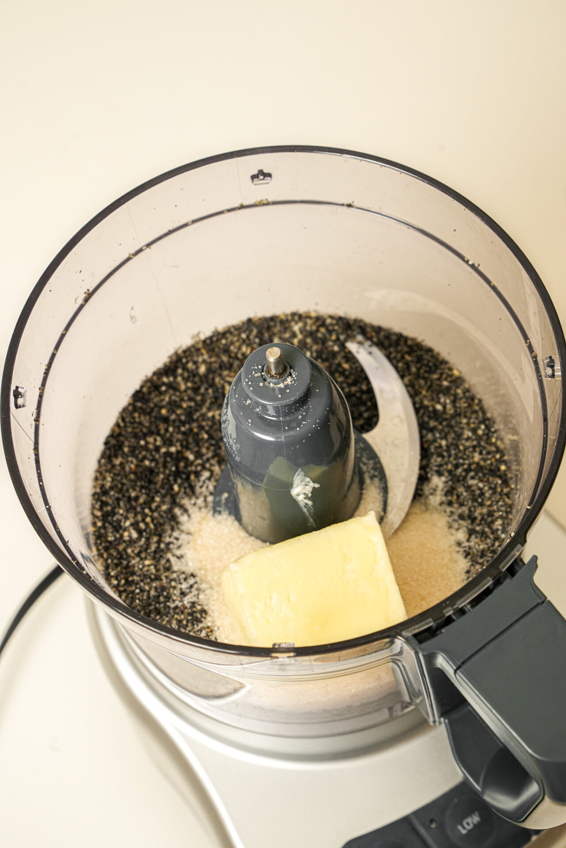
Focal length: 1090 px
3D dist the spot at (235, 56) to the yellow butter block at (315, 587) (m) = 0.268
the yellow butter block depth value (m) = 0.388
3D dist the spot at (356, 363) to the spot at (382, 493) (m) = 0.066
the spot at (235, 56) depth (from camera) (m) = 0.516
camera range to the spot at (382, 493) (m) = 0.453
estimated depth of the spot at (275, 186) (m) = 0.454
the spot at (356, 363) depth (from camera) (m) = 0.487
